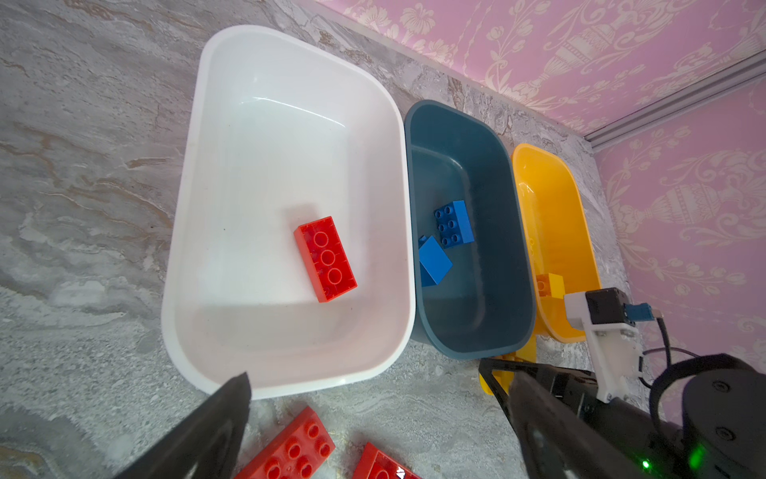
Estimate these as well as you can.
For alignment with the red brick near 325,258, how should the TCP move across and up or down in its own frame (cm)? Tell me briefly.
Shift 4.5 cm to the left and 3.7 cm down.
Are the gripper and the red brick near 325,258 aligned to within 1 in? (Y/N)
N
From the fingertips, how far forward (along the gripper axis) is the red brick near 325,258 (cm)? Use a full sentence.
Measured along the approach axis, the fingertips are short of the red brick near 325,258 by 14.3 cm.
